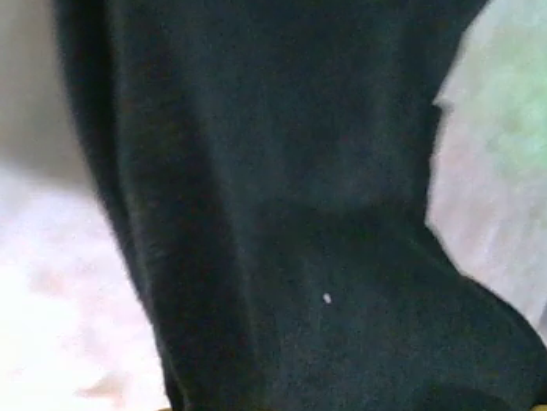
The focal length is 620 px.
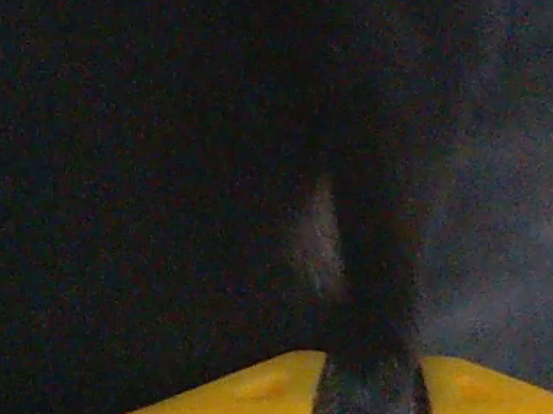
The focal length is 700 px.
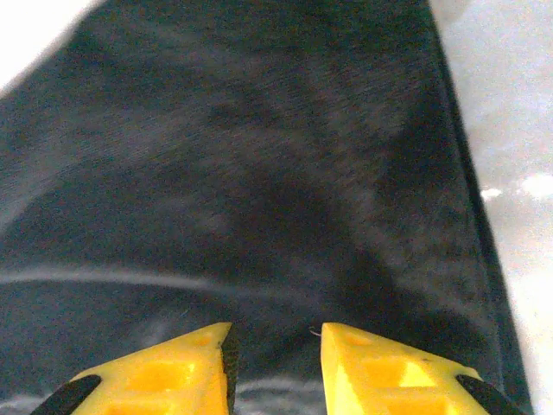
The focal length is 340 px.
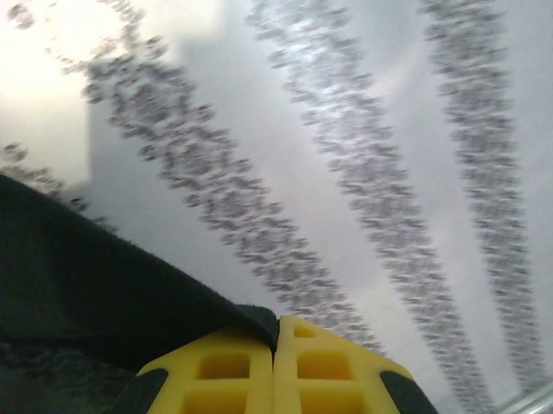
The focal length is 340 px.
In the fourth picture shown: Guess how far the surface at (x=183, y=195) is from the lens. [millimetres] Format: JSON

{"answer_mm": 315}

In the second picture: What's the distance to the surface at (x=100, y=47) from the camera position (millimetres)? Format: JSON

{"answer_mm": 78}

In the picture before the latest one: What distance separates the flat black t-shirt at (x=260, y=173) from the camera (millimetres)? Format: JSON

{"answer_mm": 91}

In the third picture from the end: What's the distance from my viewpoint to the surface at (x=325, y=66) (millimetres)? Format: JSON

{"answer_mm": 85}

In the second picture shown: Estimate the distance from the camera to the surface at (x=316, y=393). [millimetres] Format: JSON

{"answer_mm": 82}

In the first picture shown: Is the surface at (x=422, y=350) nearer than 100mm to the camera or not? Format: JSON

{"answer": false}

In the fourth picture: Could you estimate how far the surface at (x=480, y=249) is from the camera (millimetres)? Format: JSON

{"answer_mm": 479}

